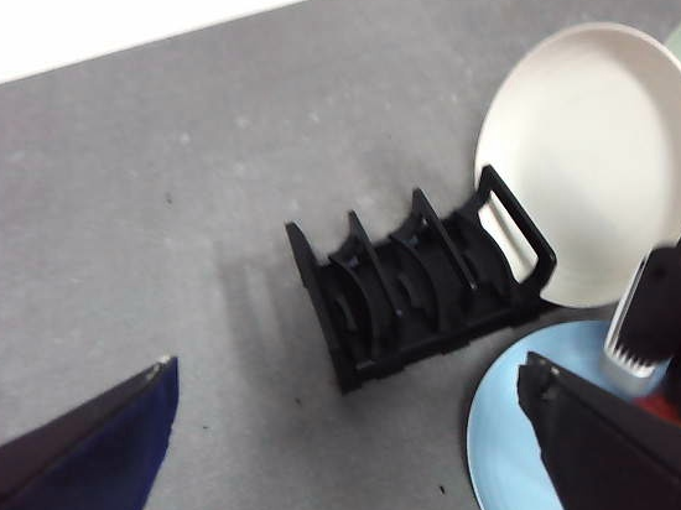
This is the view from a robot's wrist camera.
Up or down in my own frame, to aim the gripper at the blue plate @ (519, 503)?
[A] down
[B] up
[A]
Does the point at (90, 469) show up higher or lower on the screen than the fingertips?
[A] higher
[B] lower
[B]
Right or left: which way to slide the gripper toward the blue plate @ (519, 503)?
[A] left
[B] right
[B]
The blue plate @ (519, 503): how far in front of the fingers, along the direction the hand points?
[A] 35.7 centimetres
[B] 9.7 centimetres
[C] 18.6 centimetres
[C]
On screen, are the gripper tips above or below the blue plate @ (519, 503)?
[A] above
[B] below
[A]
